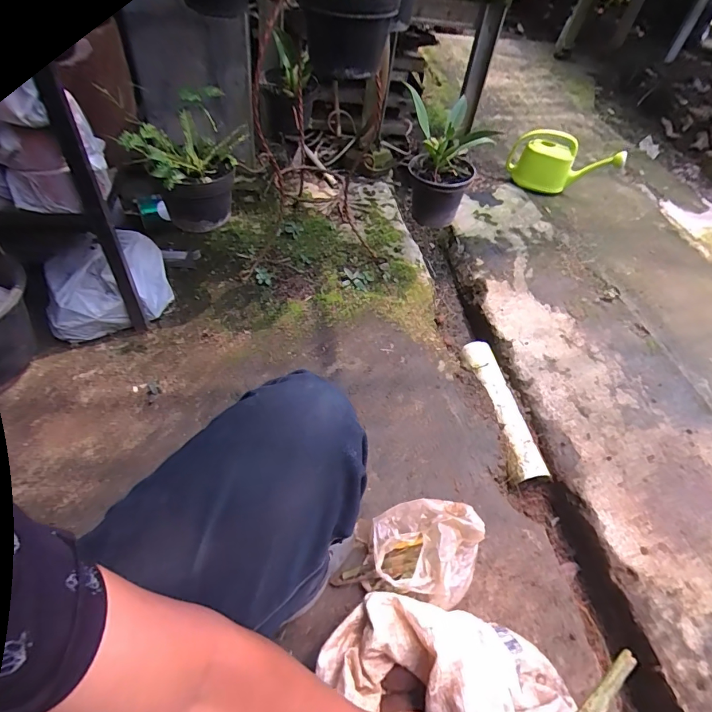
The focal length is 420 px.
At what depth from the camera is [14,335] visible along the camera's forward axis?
849mm

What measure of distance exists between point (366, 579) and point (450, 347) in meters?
0.68

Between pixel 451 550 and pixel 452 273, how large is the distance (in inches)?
36.57

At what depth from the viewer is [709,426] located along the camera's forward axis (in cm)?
101.0

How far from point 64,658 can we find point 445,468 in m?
0.73

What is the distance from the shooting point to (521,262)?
1.38m

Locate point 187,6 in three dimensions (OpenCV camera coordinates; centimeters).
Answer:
(-35.5, -73.5, 89.2)

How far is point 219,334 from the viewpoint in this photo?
106.1 centimetres

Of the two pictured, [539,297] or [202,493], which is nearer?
[202,493]

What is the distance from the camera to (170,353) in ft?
3.32

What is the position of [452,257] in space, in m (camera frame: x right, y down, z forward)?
(0.326, -0.332, 1.431)

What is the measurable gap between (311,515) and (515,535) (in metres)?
0.61

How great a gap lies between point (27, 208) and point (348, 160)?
1.15 metres

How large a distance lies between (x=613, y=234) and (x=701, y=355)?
592 millimetres

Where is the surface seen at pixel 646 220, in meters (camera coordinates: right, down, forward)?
(1.143, -0.534, 1.671)

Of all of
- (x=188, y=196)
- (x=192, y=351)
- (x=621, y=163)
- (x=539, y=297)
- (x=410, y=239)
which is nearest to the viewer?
(x=188, y=196)

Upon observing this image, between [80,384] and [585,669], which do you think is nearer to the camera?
[585,669]

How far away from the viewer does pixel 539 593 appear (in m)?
0.75

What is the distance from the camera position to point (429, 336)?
3.835 feet

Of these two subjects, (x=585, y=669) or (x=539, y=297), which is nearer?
(x=585, y=669)

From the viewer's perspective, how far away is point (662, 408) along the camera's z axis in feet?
3.40

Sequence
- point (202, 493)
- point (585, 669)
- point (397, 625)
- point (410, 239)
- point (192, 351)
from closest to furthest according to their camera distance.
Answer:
point (202, 493)
point (397, 625)
point (585, 669)
point (192, 351)
point (410, 239)

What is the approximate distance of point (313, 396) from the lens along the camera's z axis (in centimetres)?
38.3
